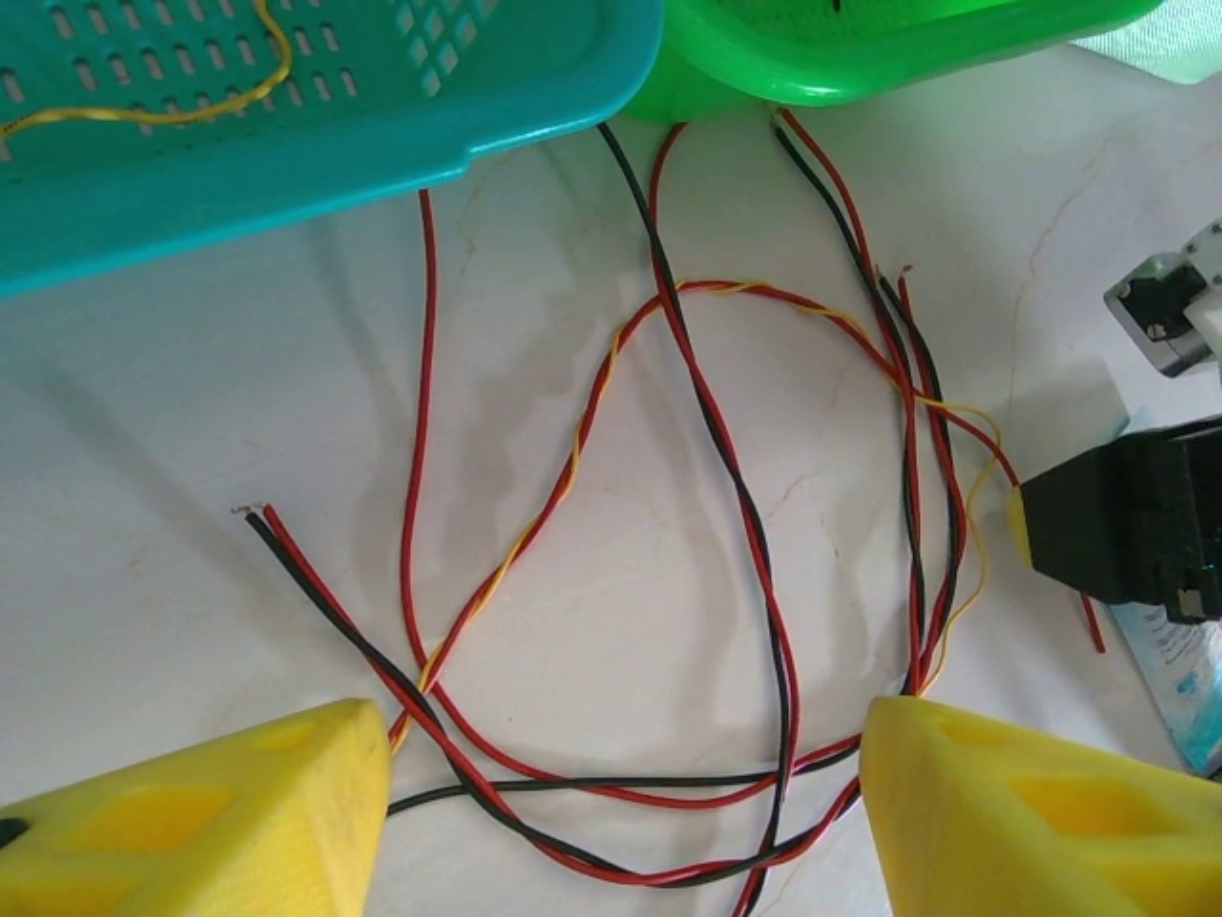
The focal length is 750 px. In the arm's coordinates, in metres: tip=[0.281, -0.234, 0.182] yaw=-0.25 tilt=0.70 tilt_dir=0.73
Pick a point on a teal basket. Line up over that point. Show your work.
Teal basket: pixel (90, 191)
Going straight down, the gripper lands at: (409, 625)
Error right in the image ≈ -0.072 m
Error up in the image ≈ 0.085 m
Image right, in the arm's axes = (cos(yaw), sin(yaw)) = (cos(-0.25), sin(-0.25)) = (0.969, -0.247)
Image up, in the arm's axes = (-sin(yaw), cos(yaw)) = (0.247, 0.969)
Move = error right * image right + error up * image up = -0.072 * (0.969, -0.247) + 0.085 * (0.247, 0.969) = (-0.049, 0.100) m
New position = tip + move = (0.281, -0.234) + (-0.049, 0.100) = (0.232, -0.134) m
Length of the move = sqrt((-0.049)^2 + 0.100^2) = 0.111 m
Lined up before moving (within 0.02 m)? 0.111 >= 0.02, so no
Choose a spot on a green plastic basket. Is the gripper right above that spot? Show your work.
Green plastic basket: pixel (795, 52)
Going straight down, the gripper lands at: (409, 625)
Error right in the image ≈ 0.084 m
Error up in the image ≈ 0.158 m
Image right, in the arm's axes = (cos(yaw), sin(yaw)) = (cos(-0.25), sin(-0.25)) = (0.969, -0.247)
Image up, in the arm's axes = (-sin(yaw), cos(yaw)) = (0.247, 0.969)
Move = error right * image right + error up * image up = 0.084 * (0.969, -0.247) + 0.158 * (0.247, 0.969) = (0.120, 0.132) m
New position = tip + move = (0.281, -0.234) + (0.120, 0.132) = (0.401, -0.102) m
Length of the move = sqrt(0.120^2 + 0.132^2) = 0.178 m
Lined up (within 0.02 m)? 0.178 >= 0.02, so no
